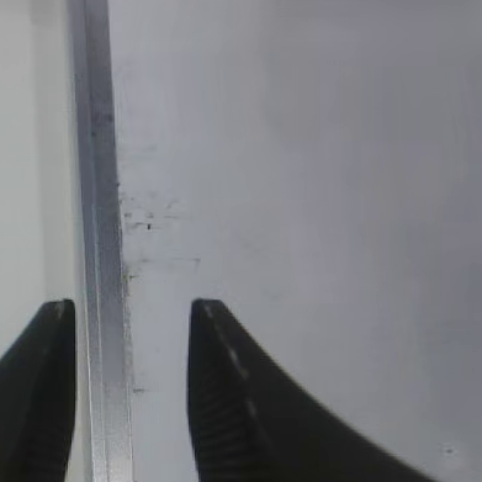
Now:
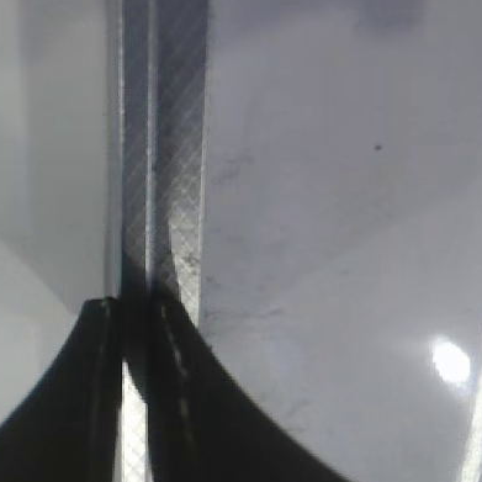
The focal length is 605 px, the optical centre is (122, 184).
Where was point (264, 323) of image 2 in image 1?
[139, 155]
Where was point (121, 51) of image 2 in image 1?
[72, 39]
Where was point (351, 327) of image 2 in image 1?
[179, 158]
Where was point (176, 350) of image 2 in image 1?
on the gripper
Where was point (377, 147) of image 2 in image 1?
[176, 76]
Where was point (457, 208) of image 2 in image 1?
[215, 103]
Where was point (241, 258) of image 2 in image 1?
[126, 123]
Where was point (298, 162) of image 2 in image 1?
[145, 81]
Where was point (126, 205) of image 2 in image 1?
[76, 100]
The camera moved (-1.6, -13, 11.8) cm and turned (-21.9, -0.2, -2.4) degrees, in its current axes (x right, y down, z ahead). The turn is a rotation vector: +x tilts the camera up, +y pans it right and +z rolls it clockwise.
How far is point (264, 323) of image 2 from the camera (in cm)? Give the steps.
Match in image 1: (139, 155)
Lens distortion: small
Without the rotation = (139, 155) rotated by (21.9, 0.2, 2.4) degrees = (149, -93)
Disparity in y = -93 - 323 = -416 px
Pixels from centre = -93 - 184 = -277 px
Depth = (focal length * move down - pixels from centre * move ahead) / disparity = (605 * (-13) - (-277) * 11.8) / (-416) = (-7865 - (-3268.6)) / (-416) = -4596.4 / (-416) = 11.0 cm
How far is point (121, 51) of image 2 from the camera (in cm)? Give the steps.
Match in image 1: (72, 39)
Lens distortion: small
Without the rotation = (72, 39) rotated by (21.9, 0.2, 2.4) degrees = (78, -248)
Disparity in y = -248 - 51 = -299 px
Pixels from centre = -248 - 184 = -432 px
Depth = (focal length * move down - pixels from centre * move ahead) / disparity = (605 * (-13) - (-432) * 11.8) / (-299) = (-7865 - (-5097.6)) / (-299) = -2767.4 / (-299) = 9.3 cm
